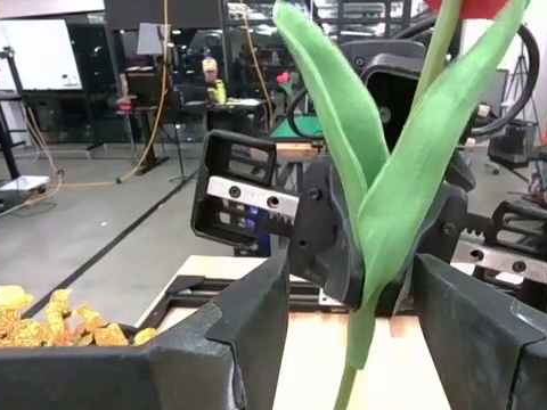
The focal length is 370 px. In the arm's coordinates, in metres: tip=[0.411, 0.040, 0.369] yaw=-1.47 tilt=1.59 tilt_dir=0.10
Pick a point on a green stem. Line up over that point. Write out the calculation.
Green stem: at (446, 23)
Where the gripper would land: (351, 273)
Error right in the picture: about 0.023 m
Error up in the picture: about 0.006 m
Picture right, in the arm's axes = (cos(yaw), sin(yaw)) = (cos(-1.47), sin(-1.47)) = (0.101, -0.995)
Picture up, in the arm's axes = (-sin(yaw), cos(yaw)) = (0.995, 0.101)
Move = error right * picture right + error up * picture up = 0.023 * (0.101, -0.995) + 0.006 * (0.995, 0.101) = (0.008, -0.022) m
New position = tip + move = (0.411, 0.040) + (0.008, -0.022) = (0.419, 0.018) m
Distance to move = sqrt(0.008^2 + (-0.022)^2) = 0.023 m
Lined up to begin with (within 0.02 m)? 0.023 >= 0.02, so no
